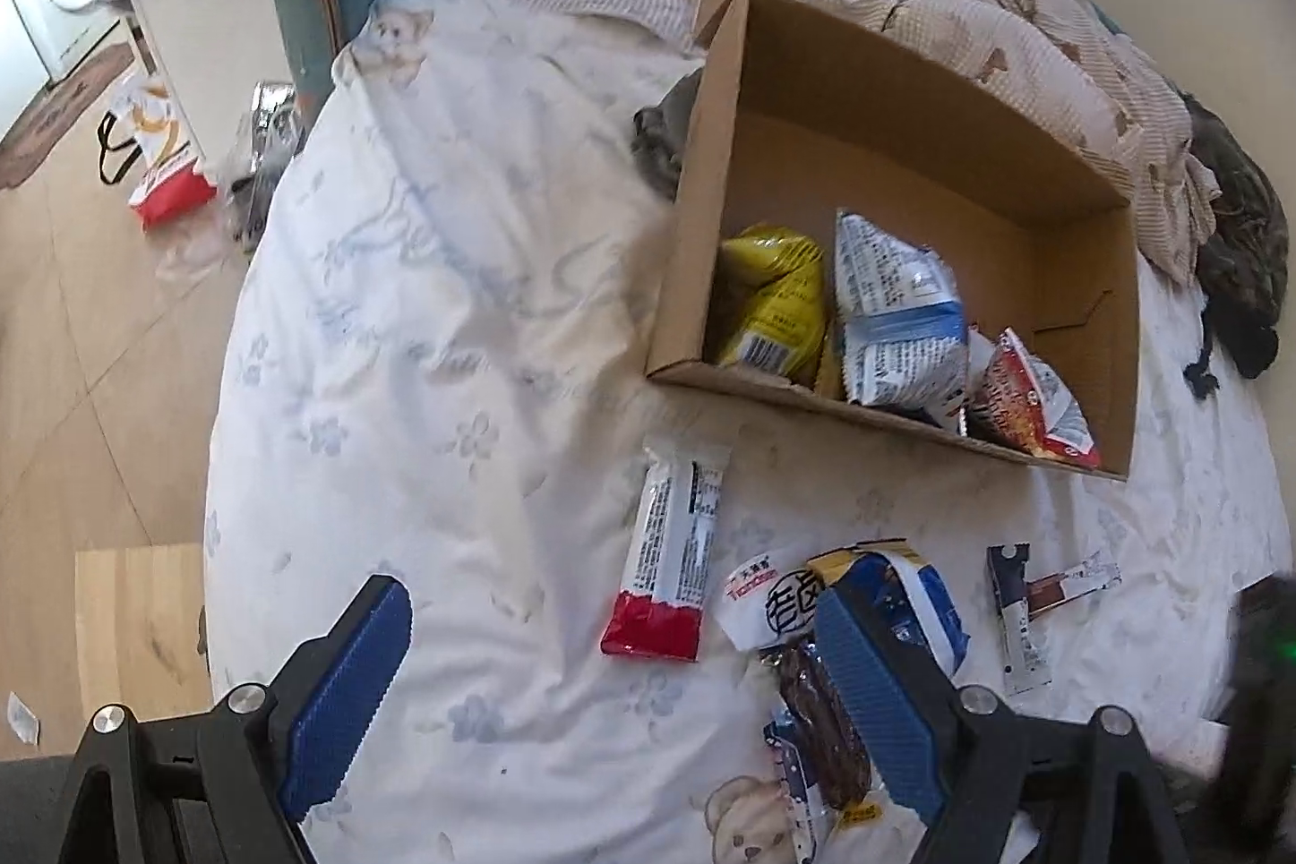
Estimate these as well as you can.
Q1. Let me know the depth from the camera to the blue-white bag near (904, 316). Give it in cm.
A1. about 21.0 cm

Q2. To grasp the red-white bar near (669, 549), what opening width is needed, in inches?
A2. about 1.3 in

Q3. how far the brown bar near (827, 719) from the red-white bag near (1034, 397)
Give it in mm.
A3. about 192 mm

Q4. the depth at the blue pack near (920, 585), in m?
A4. about 0.210 m

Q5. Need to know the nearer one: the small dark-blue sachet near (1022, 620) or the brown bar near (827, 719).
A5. the brown bar

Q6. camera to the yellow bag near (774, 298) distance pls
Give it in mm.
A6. about 220 mm

